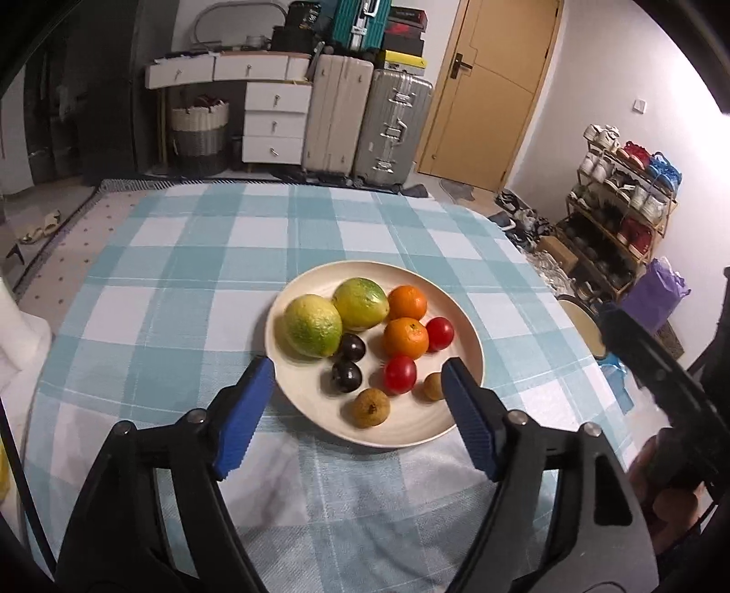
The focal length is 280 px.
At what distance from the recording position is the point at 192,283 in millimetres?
265

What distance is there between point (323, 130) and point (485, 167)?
148.2 cm

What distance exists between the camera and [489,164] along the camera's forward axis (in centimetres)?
204.8

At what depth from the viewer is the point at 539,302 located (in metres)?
0.372

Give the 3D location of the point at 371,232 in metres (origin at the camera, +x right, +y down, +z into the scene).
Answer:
(0.019, -0.077, 0.406)

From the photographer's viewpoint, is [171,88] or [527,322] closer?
[527,322]

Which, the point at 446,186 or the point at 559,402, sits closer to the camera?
the point at 559,402

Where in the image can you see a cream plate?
(461, 329)

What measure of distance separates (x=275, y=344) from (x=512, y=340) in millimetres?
269

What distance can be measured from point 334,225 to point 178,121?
141.5cm

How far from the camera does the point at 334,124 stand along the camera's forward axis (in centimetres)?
131.4

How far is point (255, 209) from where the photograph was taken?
0.393 metres

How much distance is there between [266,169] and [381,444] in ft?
5.336

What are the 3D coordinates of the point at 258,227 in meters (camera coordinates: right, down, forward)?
(-0.135, -0.079, 0.361)

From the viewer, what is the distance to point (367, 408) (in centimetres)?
18.4

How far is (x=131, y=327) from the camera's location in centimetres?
20.6

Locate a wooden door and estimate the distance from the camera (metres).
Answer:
(493, 91), 1.590 metres

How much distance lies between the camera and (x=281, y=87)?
3.697 feet

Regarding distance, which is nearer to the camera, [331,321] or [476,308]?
[331,321]

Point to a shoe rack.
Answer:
(625,214)

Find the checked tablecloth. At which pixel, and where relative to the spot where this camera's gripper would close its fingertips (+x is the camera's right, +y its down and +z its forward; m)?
(227, 255), offset (-0.154, -0.071, 0.178)
